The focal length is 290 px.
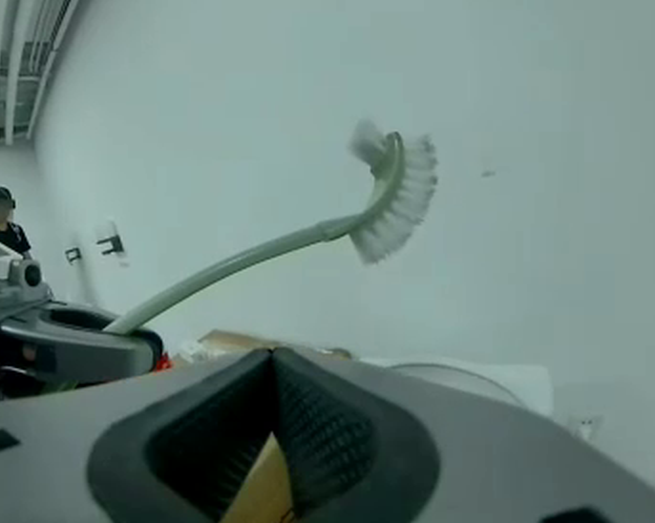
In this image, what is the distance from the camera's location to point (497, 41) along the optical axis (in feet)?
1.214

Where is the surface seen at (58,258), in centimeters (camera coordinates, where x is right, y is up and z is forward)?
(-277.9, -10.4, 226.7)

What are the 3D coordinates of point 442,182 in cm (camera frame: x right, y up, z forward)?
(21.5, 13.9, 51.2)

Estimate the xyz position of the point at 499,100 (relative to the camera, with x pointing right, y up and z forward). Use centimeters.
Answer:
(30.2, 25.5, 41.3)

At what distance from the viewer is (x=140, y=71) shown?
78.3 centimetres

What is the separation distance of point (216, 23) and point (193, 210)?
59.1 centimetres

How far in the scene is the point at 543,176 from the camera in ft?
1.407

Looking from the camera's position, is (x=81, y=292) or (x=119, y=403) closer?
(x=119, y=403)

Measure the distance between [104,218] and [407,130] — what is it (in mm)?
1640

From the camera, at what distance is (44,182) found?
6.421 feet

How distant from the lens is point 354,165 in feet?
1.888

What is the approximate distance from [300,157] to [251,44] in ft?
1.059

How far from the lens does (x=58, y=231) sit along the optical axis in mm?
2064

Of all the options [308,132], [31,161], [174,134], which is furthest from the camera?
[31,161]

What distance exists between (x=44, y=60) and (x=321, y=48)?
2253 millimetres

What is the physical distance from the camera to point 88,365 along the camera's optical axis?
0.472 feet

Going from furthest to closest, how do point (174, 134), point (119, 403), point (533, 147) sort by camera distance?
point (174, 134) → point (533, 147) → point (119, 403)

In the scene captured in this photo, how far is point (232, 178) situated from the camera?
2.453 ft

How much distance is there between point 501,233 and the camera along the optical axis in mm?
497

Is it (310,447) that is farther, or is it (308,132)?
(308,132)

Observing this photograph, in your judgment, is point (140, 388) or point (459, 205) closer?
point (140, 388)

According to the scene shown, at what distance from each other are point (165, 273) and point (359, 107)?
1036 millimetres

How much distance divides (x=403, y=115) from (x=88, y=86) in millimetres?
1602
